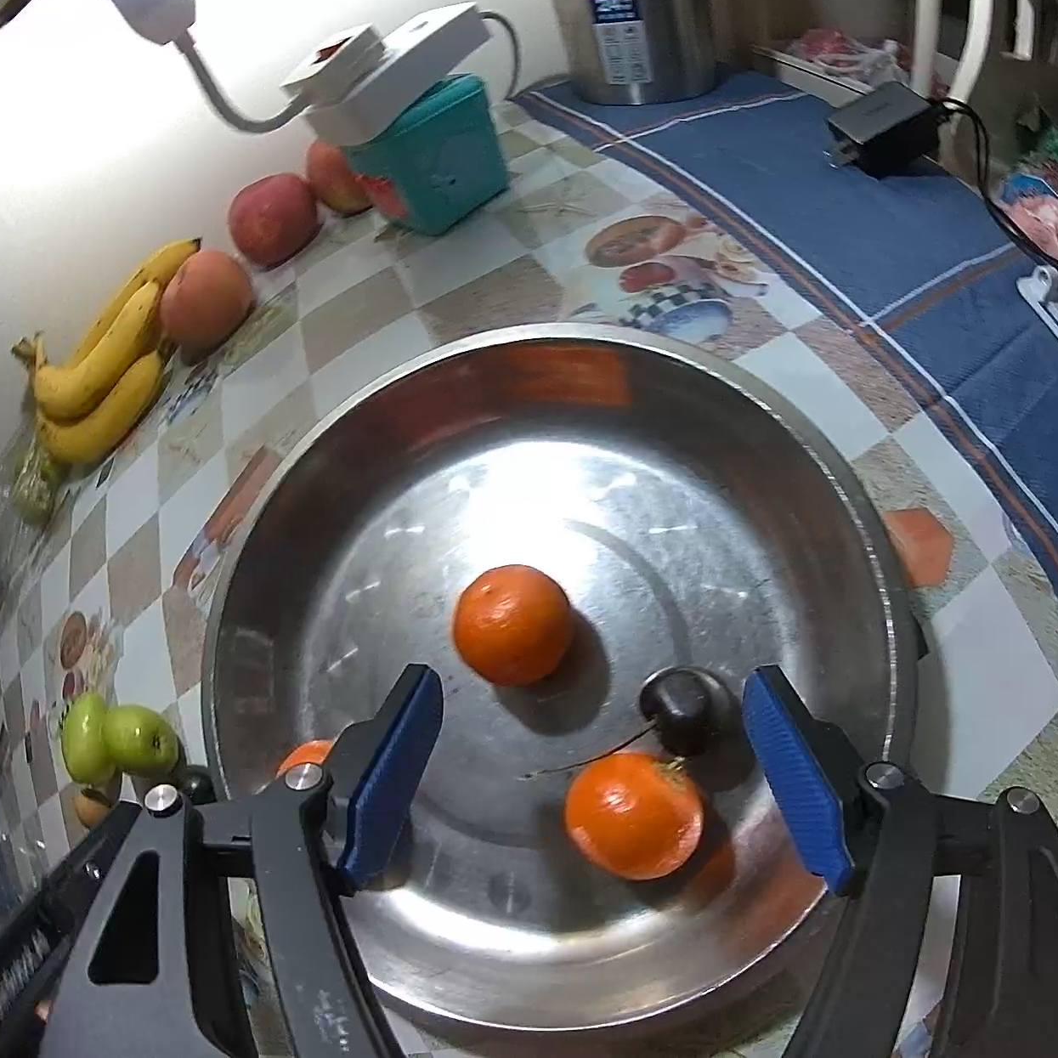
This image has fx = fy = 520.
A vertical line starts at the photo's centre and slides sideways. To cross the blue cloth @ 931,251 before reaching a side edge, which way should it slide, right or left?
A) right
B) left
A) right
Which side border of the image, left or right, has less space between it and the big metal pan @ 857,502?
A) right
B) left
A) right
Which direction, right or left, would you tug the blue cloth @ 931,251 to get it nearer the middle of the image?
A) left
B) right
A) left
